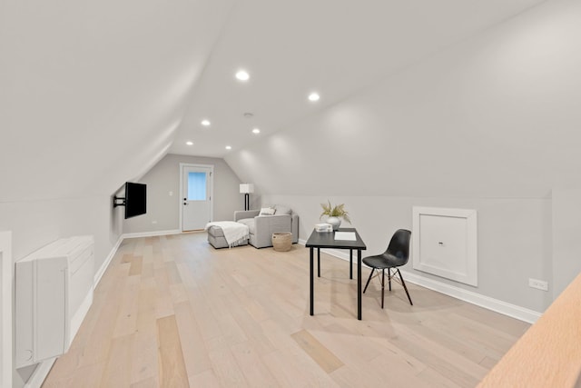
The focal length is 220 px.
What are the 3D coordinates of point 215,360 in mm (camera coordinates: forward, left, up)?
(1558, 530, -1176)

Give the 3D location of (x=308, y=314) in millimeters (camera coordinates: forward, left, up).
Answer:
(2133, -172, -1170)

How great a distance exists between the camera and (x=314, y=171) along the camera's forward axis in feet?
13.4

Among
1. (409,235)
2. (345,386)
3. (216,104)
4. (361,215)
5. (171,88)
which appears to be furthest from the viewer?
(361,215)

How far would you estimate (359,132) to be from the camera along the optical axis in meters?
2.80

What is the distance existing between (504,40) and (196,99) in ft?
10.1

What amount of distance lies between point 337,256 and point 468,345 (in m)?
2.41

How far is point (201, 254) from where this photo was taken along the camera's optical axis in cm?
420

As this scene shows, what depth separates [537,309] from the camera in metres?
2.00

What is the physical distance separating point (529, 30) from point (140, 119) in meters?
2.99

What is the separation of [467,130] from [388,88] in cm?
82

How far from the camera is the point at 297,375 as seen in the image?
1.42m

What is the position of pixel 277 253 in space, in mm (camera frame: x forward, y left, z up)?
(4258, 255, -1159)

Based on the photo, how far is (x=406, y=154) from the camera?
2.58m

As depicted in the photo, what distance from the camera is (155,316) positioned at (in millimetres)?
2107

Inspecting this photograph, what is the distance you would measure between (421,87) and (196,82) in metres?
2.31

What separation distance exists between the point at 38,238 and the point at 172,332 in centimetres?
119

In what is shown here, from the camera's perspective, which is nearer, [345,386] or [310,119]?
[345,386]

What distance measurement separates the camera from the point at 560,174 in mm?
1800

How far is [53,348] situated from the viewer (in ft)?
4.20

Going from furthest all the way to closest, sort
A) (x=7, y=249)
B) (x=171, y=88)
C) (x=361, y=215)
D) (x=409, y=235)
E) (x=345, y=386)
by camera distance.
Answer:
(x=361, y=215) > (x=409, y=235) > (x=171, y=88) > (x=345, y=386) > (x=7, y=249)

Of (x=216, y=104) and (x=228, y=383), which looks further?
(x=216, y=104)

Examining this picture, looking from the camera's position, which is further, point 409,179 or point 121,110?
point 409,179
